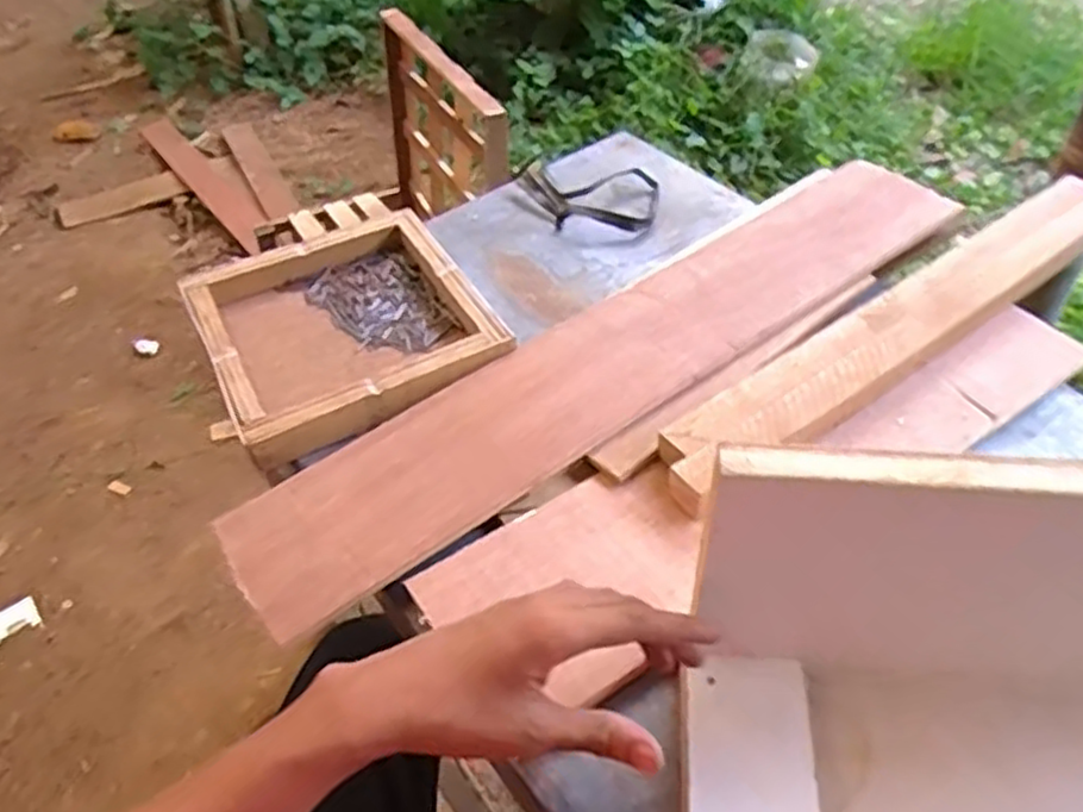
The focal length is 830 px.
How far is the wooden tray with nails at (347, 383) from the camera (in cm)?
72.0
